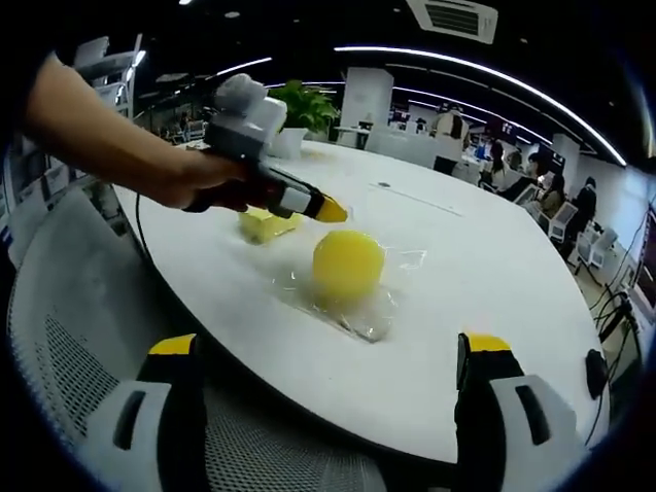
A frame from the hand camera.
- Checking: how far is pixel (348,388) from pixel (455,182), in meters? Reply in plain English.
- The 3D distance between pixel (348,388) and pixel (455,182) comes to 0.995 meters.
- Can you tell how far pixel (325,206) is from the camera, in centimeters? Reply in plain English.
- Relative to the camera, pixel (325,206) sits at a depth of 22.9 centimeters.
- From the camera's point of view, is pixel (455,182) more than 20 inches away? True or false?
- True
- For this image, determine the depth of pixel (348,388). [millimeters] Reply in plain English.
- Seen from the camera, pixel (348,388) lies at a depth of 158 millimeters.
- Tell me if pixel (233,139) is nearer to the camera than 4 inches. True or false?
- False
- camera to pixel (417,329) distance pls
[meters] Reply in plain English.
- From where the picture was taken, pixel (417,329) is about 0.214 meters away.
